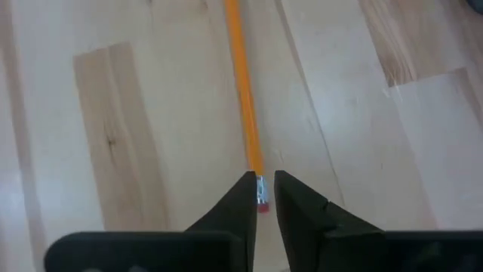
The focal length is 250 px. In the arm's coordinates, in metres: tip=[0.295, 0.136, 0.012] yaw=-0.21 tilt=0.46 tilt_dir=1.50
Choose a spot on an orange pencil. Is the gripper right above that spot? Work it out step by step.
Orange pencil: pixel (255, 147)
Where the gripper would land: (264, 176)
Gap right in the picture ≈ -0.005 m
Gap up in the picture ≈ 0.016 m
Picture right, in the arm's axes = (cos(yaw), sin(yaw)) = (cos(-0.21), sin(-0.21)) = (0.978, -0.208)
Picture up, in the arm's axes = (-sin(yaw), cos(yaw)) = (0.208, 0.978)
Move = gap right × picture right + gap up × picture up = -0.005 × (0.978, -0.208) + 0.016 × (0.208, 0.978) = (-0.002, 0.017) m
Target = tip + move = (0.295, 0.136) + (-0.002, 0.017) = (0.293, 0.153) m
Distance to move = √((-0.002)² + 0.017²) = 0.017 m
Lined up (within 0.02 m)? 0.017 < 0.02, so yes
